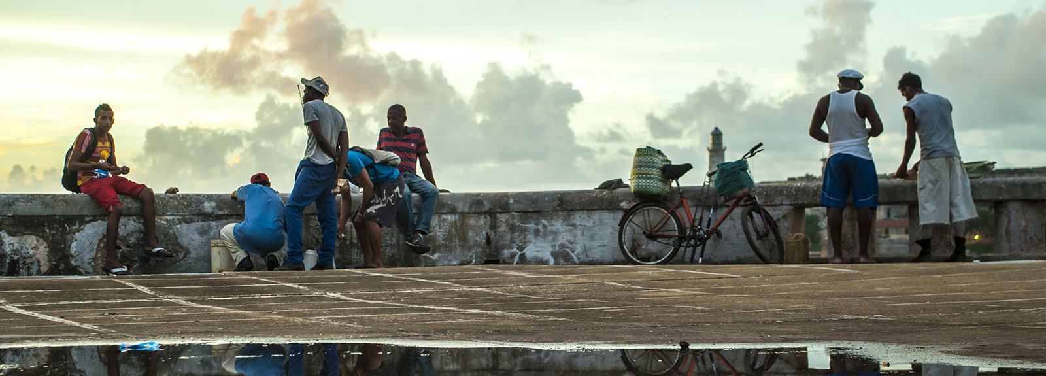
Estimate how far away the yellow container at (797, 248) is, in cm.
1062.5
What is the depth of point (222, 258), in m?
9.914
